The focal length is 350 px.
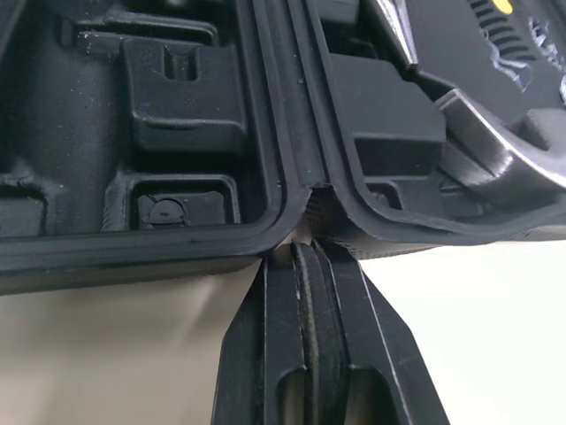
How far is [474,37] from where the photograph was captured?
0.465ft

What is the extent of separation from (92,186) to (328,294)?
66 millimetres

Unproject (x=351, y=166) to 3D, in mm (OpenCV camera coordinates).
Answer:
(16, -12, 85)

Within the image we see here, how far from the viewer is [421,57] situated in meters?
0.12

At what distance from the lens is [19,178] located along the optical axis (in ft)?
0.28

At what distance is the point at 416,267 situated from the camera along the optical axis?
0.12 metres

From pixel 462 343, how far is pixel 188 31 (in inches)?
5.43

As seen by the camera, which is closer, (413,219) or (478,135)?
(413,219)

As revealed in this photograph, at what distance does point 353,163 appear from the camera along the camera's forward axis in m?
0.09

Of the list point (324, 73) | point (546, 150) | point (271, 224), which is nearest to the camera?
point (271, 224)

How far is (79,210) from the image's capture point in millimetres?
86

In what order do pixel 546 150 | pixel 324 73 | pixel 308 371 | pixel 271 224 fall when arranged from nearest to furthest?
1. pixel 308 371
2. pixel 271 224
3. pixel 324 73
4. pixel 546 150

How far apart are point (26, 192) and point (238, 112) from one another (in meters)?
0.06

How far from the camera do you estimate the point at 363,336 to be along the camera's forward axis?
0.198 ft

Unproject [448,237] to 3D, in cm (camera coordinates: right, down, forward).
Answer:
(4.0, 0.6, 8.4)

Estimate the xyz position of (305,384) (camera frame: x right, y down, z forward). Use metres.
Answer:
(0.003, 0.028, 0.058)

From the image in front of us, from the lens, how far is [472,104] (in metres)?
0.11

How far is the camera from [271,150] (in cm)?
8.9

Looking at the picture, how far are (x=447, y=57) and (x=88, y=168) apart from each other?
0.414 feet

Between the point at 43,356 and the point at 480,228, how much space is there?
0.369ft

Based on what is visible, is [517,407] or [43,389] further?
[517,407]

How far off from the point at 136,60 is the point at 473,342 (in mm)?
139

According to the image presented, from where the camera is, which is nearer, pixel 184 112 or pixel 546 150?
pixel 184 112
